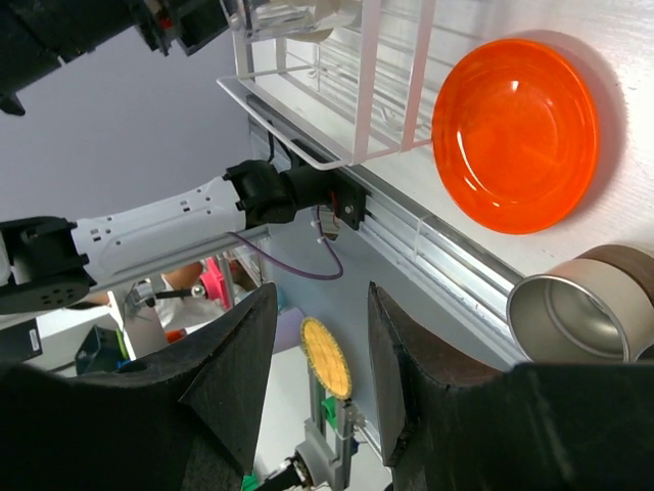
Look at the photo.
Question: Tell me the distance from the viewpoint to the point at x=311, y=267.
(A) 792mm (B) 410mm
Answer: A

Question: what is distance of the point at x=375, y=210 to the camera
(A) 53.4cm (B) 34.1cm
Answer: A

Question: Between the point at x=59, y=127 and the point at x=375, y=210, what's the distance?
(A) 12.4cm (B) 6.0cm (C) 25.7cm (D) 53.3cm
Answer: D

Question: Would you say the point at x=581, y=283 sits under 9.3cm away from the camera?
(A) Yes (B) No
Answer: B

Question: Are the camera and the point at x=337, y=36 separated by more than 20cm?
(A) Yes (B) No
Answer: A

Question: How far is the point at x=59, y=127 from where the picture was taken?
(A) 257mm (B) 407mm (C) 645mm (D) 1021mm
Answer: C

